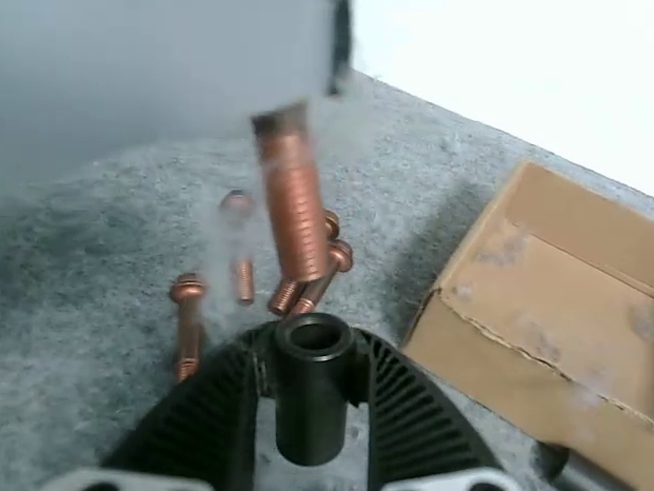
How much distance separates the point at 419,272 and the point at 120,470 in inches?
9.21

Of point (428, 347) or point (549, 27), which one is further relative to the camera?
point (549, 27)

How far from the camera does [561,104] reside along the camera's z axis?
42.9 cm

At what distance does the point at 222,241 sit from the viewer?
270 mm

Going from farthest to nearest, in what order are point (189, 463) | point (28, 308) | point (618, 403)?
point (28, 308)
point (618, 403)
point (189, 463)

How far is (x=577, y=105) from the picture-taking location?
423 millimetres

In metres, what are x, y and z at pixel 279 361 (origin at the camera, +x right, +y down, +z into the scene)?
(-0.011, 0.027, 0.111)

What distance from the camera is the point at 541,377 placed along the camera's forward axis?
19.7 centimetres

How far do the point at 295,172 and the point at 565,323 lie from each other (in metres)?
0.26

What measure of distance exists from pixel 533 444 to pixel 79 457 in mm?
193

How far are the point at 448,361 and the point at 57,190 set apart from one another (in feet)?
0.75

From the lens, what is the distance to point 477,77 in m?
0.45

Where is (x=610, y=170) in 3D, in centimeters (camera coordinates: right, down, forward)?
(26.5, -7.1, 44.0)

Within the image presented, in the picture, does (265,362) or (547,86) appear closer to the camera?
(265,362)

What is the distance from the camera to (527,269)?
12.30 inches

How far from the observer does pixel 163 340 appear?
0.22 m

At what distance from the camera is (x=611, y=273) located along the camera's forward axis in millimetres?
326
